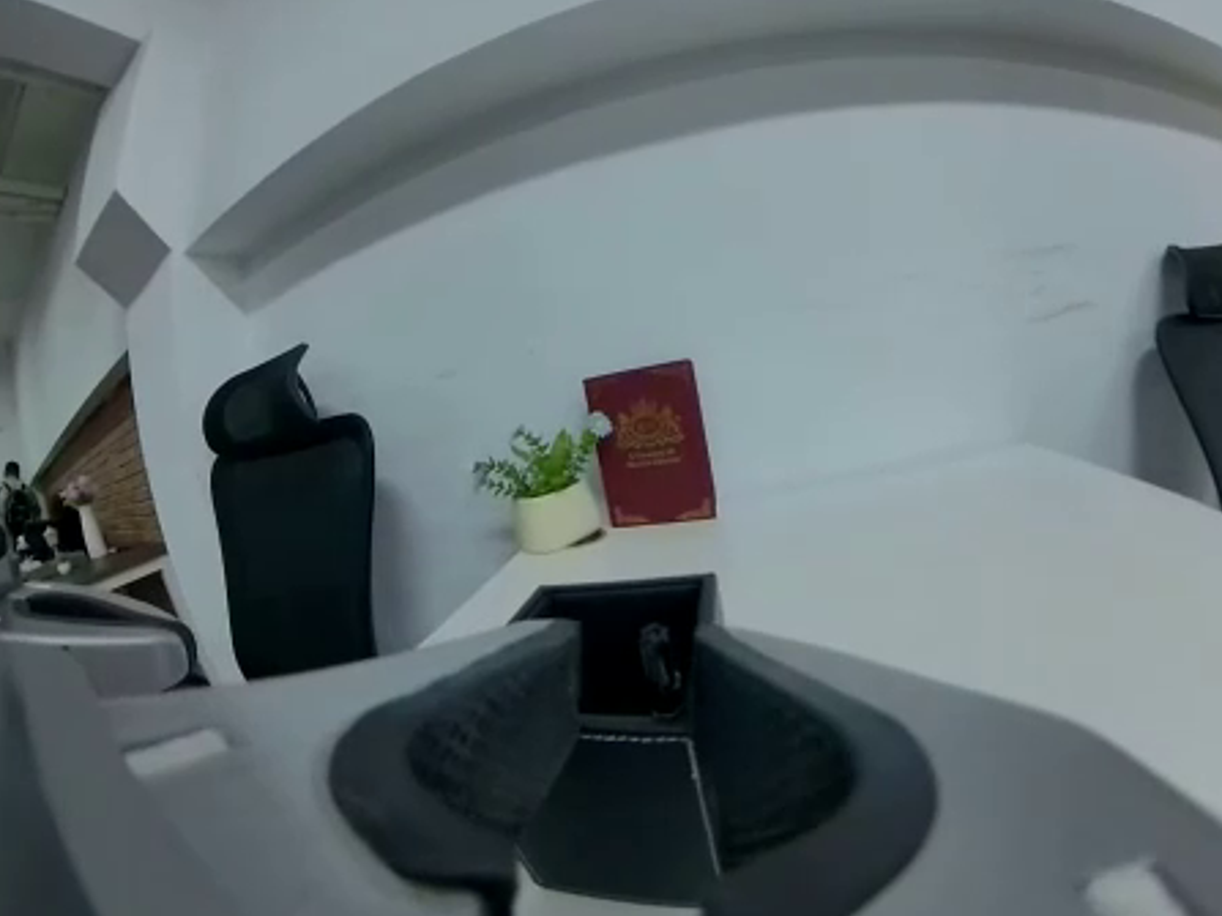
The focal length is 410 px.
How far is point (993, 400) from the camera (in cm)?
53.2
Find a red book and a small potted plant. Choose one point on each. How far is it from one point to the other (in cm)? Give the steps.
Red book: at (652, 455), depth: about 56.6 cm
Small potted plant: at (542, 474), depth: about 57.6 cm
Difference in the image plane: about 15.8 cm
Depth difference = 57.6 - 56.6 = 1.0 cm
Total distance = sqrt(difference in the image plane^2 + depth difference^2) = sqrt(15.8^2 + 1.0^2) = 15.8 cm
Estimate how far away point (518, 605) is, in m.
0.410
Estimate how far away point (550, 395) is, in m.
0.653
